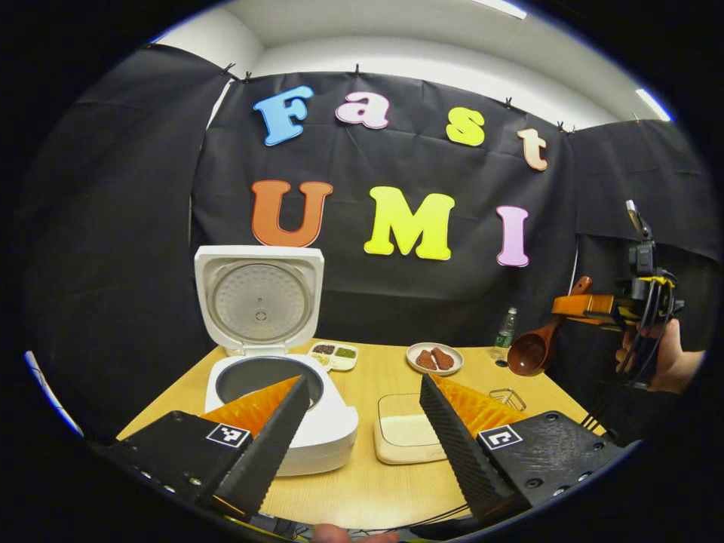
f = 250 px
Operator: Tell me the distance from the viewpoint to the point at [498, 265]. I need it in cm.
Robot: 85 cm
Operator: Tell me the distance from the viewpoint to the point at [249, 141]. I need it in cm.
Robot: 76 cm
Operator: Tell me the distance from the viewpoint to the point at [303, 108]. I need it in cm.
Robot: 74 cm
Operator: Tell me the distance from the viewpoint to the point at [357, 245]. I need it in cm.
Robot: 86 cm
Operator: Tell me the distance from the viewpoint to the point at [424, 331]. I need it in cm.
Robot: 91 cm
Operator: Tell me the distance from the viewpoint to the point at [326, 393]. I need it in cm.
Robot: 34 cm
